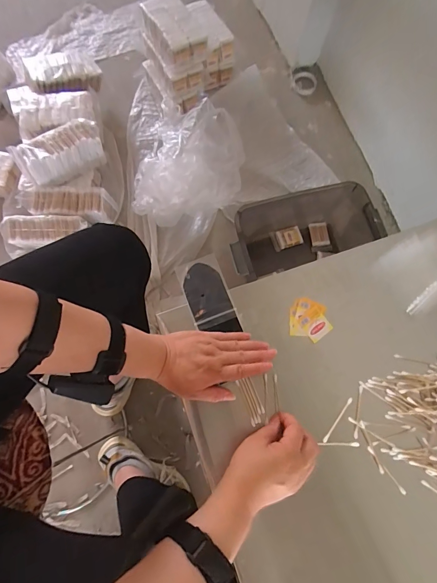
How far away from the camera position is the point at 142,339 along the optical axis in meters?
0.408

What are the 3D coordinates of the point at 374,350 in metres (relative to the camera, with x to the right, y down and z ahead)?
(0.233, 0.087, 0.487)

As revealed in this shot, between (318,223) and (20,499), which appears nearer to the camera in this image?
(20,499)

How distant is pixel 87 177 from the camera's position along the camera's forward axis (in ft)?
3.198

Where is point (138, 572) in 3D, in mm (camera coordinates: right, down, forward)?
(-78, 272, 318)

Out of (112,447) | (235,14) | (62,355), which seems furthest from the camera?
(235,14)

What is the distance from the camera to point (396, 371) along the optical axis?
0.478 metres

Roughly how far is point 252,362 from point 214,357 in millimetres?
55

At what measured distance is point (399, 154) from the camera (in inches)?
44.28

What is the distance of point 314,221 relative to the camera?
3.300ft

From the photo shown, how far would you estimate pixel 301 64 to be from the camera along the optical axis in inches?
46.12

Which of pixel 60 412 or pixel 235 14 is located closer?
pixel 60 412

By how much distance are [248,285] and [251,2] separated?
129.1cm

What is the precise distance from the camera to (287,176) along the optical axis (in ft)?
3.490

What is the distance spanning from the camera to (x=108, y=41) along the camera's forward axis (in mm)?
1206

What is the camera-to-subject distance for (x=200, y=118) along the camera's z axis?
82.6 centimetres

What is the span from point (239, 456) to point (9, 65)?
1.360 meters

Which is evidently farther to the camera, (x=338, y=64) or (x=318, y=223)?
(x=338, y=64)

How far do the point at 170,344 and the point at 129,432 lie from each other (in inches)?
21.08

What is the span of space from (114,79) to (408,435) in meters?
1.312

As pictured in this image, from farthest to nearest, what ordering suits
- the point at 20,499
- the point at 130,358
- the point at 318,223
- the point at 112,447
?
1. the point at 318,223
2. the point at 112,447
3. the point at 20,499
4. the point at 130,358

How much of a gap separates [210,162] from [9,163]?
1.928 feet

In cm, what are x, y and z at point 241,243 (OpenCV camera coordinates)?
(5.8, -12.2, 84.5)
